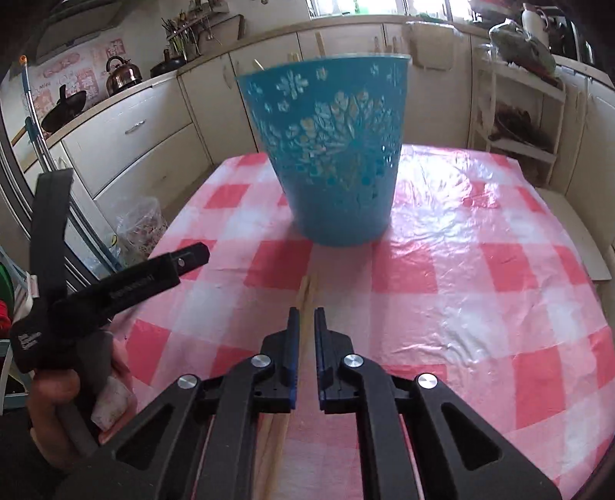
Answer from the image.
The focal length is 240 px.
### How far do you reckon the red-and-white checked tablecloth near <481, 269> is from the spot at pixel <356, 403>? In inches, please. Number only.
6.8

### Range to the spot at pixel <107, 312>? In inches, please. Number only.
3.3

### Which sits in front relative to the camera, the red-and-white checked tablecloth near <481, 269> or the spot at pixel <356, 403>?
spot at pixel <356, 403>

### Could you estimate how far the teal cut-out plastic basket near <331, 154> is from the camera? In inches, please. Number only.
5.6

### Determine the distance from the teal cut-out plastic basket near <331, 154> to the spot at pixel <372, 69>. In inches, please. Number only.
2.5

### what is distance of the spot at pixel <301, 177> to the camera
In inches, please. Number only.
6.5

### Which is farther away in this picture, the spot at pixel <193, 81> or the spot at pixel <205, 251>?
spot at pixel <193, 81>

